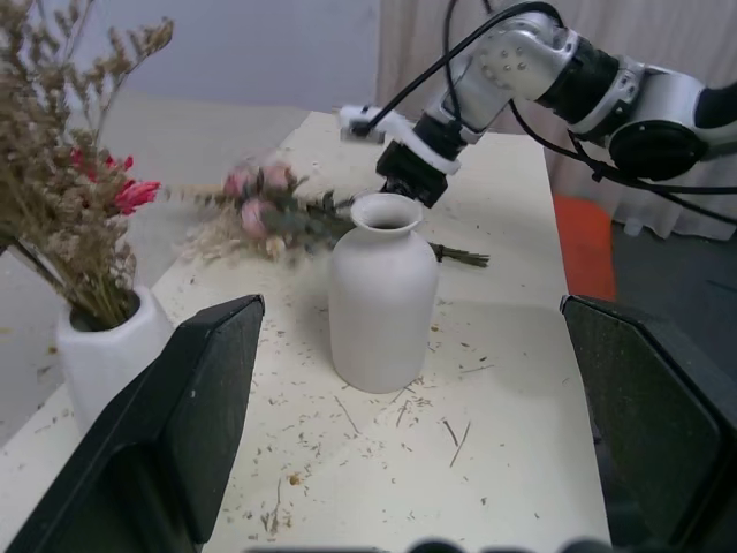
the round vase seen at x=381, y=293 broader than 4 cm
Yes

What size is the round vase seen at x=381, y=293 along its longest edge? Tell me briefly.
Taking its longest dimension, the round vase seen at x=381, y=293 measures about 14.4 cm.

